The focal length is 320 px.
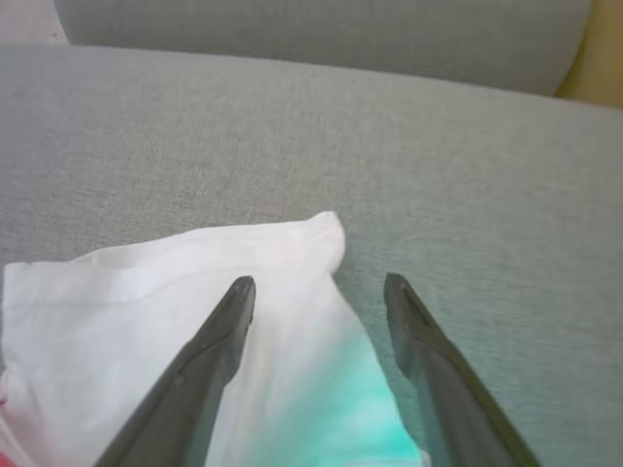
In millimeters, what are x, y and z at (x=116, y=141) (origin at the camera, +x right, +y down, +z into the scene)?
(-97, -46, 163)

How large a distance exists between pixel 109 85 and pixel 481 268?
0.700ft

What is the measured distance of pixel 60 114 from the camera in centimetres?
17.3

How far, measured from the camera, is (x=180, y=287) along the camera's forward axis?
12.1 centimetres

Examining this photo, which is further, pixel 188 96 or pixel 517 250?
pixel 188 96

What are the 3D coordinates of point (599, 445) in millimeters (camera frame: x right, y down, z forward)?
(108, 79, 108)

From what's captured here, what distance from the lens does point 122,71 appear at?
18.7 centimetres

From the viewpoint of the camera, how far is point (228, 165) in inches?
6.13

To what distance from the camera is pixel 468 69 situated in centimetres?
32.7

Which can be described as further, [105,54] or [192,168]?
[105,54]

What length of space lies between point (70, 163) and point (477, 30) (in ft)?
1.138

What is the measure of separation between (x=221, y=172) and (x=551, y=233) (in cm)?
15.3

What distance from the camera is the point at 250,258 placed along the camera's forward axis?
12.7 centimetres

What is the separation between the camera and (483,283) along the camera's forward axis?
131 mm

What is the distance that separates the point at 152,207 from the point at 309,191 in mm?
71

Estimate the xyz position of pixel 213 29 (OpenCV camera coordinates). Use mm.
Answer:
(-100, -207, 338)

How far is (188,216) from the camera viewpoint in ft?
0.474

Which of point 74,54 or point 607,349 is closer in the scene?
point 607,349

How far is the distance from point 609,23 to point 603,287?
338 mm

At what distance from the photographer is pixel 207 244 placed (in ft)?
0.420

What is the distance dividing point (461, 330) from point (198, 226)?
119 mm
